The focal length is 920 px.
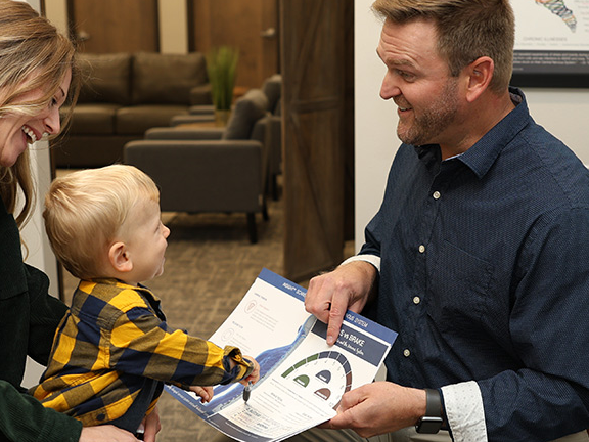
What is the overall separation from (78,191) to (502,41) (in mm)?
806

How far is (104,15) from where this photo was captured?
32.1 feet

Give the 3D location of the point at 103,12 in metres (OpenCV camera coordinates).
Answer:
(-2.06, -2.25, 9.78)

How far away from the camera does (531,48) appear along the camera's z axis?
2888mm

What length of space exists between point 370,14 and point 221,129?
133 inches

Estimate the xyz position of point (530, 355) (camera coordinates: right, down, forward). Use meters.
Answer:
(0.39, 0.23, 1.58)

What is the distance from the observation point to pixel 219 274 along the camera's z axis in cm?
499

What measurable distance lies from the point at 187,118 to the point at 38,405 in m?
6.11

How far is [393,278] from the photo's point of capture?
73.3 inches

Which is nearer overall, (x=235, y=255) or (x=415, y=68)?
(x=415, y=68)

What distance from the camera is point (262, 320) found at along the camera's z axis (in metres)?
1.78

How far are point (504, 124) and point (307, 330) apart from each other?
1.75 feet

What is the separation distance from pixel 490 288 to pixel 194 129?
478 cm

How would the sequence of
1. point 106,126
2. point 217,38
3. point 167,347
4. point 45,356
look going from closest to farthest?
point 167,347, point 45,356, point 106,126, point 217,38

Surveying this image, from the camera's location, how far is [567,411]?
1.54 m

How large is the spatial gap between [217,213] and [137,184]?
4.61 m

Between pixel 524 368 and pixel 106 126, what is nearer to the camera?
pixel 524 368

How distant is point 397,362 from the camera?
1.83m

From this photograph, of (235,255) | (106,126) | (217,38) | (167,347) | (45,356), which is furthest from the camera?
(217,38)

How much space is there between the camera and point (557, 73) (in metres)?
2.89

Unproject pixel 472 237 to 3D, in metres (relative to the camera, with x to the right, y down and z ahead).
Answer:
(0.32, 0.03, 1.69)

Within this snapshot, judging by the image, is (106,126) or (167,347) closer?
(167,347)

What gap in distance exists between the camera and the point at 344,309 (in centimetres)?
178
